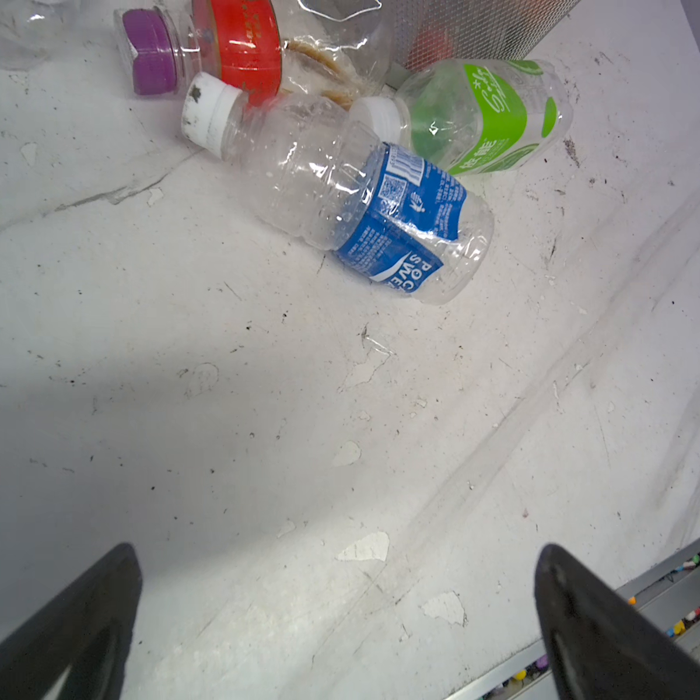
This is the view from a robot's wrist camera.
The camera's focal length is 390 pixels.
Someone ordered these by distance from the lens, farthest first: the big bottle located at 315,47, then the white cap located at 210,95. Is that correct or wrong?
(a) correct
(b) wrong
Answer: (a)
Suppose a sheet of paper hides the photo's right half. Would most of the white cap located at 210,95 be hidden?
(a) no
(b) yes
Answer: (a)
After a horizontal flip of this photo, the gripper would be on which side of the white cap located at 210,95: left or right?
(a) right
(b) left
Answer: (b)
